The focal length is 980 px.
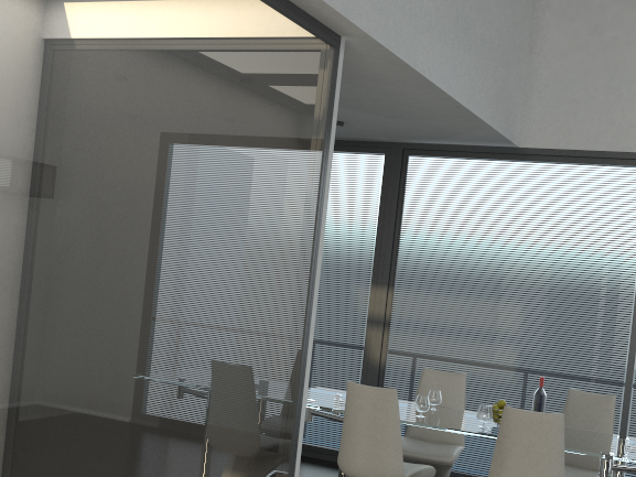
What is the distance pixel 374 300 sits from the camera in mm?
8088

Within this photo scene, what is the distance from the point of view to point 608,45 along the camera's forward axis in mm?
7502

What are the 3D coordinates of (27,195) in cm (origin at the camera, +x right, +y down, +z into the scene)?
(-83, -12, 278)

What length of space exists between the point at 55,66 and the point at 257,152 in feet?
4.29

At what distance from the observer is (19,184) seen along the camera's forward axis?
2743mm

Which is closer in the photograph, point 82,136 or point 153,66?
point 82,136

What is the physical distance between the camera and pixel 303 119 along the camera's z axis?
443 cm

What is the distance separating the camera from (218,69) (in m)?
3.71

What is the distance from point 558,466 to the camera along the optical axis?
5.19 metres

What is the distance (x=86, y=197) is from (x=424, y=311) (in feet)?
17.1

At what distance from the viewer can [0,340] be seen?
272cm

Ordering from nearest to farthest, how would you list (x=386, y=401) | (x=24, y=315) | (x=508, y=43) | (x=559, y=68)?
(x=24, y=315) → (x=386, y=401) → (x=508, y=43) → (x=559, y=68)

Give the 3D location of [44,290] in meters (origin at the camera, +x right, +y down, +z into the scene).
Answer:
(-0.81, 0.15, 2.88)

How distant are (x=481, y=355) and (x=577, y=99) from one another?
6.86ft

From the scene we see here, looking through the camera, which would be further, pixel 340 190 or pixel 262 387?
pixel 340 190

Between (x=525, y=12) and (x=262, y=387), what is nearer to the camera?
(x=262, y=387)

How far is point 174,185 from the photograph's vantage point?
137 inches

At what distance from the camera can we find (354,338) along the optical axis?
8.15 m

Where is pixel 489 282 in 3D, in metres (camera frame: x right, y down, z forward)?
(1.35, 0.35, 7.72)

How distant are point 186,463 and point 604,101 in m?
4.98

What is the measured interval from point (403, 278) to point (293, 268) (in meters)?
3.64

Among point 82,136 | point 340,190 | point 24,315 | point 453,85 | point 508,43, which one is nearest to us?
point 24,315

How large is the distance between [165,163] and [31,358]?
902 mm
